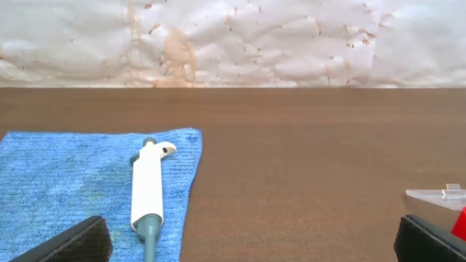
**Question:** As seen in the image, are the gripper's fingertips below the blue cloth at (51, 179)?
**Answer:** Yes.

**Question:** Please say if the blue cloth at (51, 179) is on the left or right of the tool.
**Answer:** Left.

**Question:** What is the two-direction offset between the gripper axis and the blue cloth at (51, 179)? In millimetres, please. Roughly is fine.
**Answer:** 247 millimeters left, then 145 millimeters down.

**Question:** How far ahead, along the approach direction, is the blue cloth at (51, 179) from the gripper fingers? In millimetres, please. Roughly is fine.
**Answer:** 202 millimeters.

